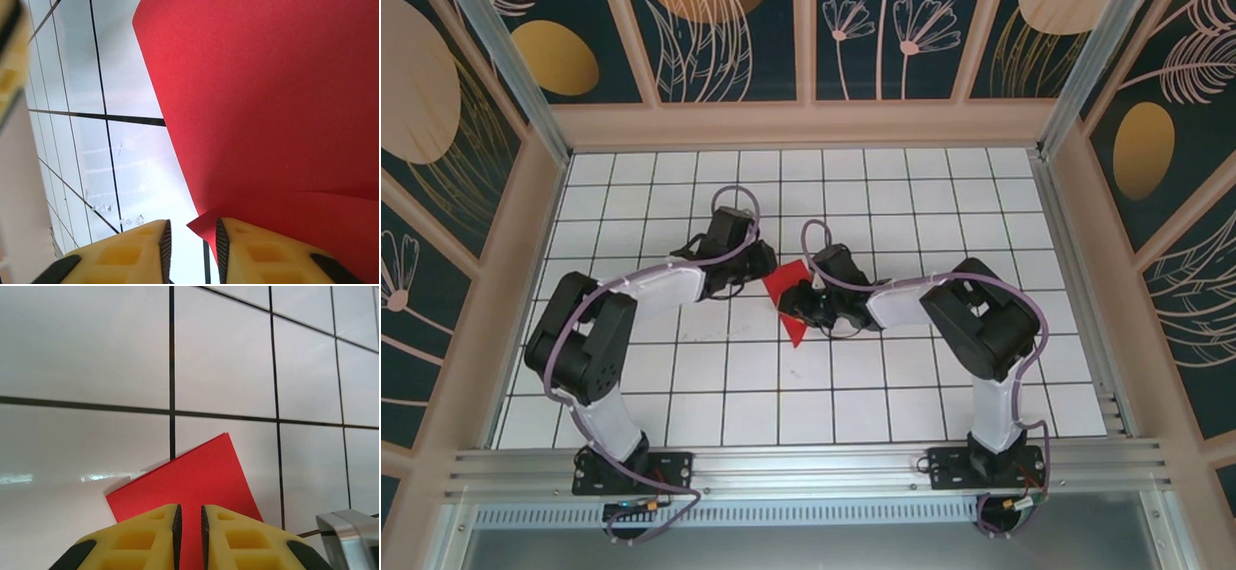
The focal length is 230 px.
How far do the fingertips need to slide left or right to match up with the sheet at pixel <266, 100>? Round it.
Close to 2 centimeters to the right.
In the gripper's frame of reference, is the sheet at pixel <266, 100> up or down from the jaws' axis, and how much? Round it.
Moving 5 centimeters up aligns it.
